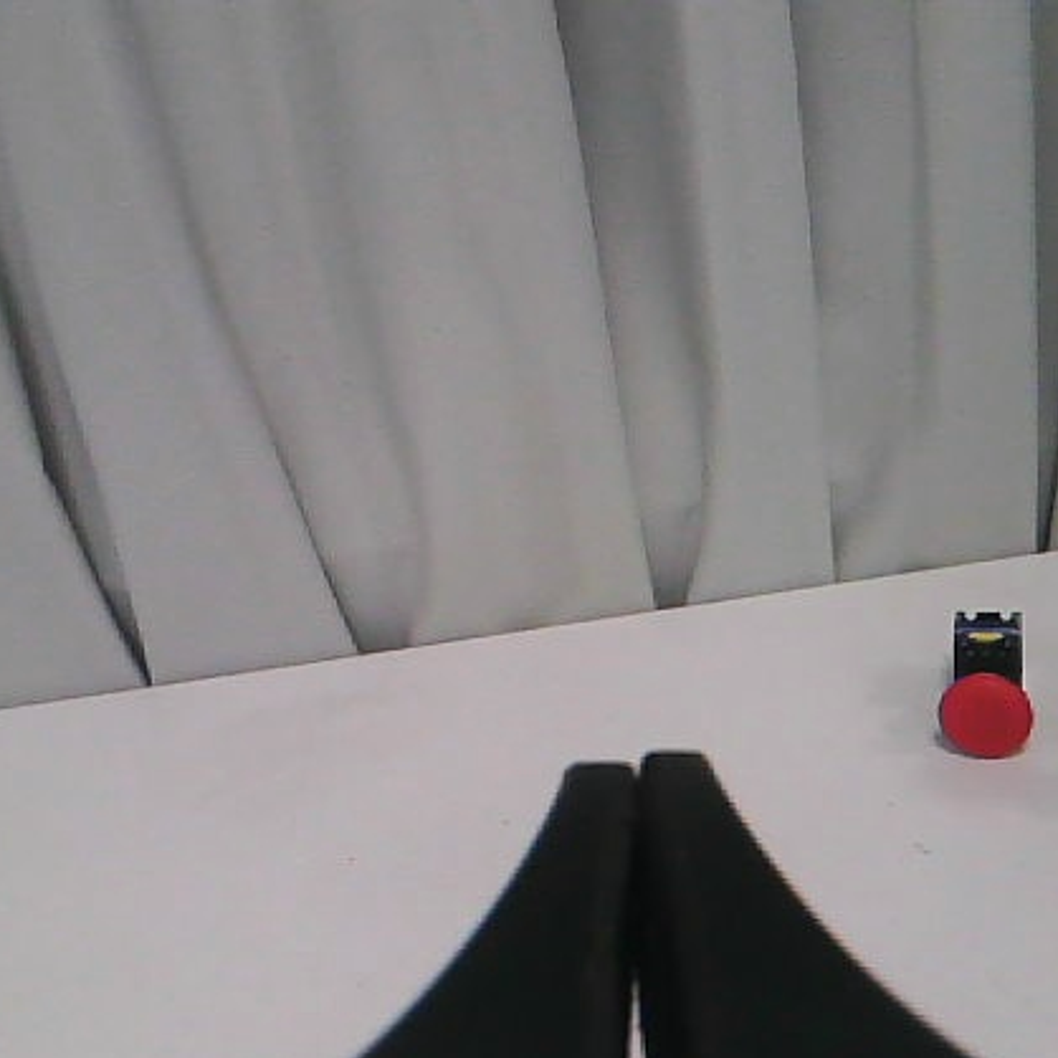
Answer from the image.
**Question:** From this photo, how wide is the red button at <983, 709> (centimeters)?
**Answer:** Around 3.7 cm across.

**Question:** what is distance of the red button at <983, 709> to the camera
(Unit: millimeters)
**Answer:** That's 516 mm.

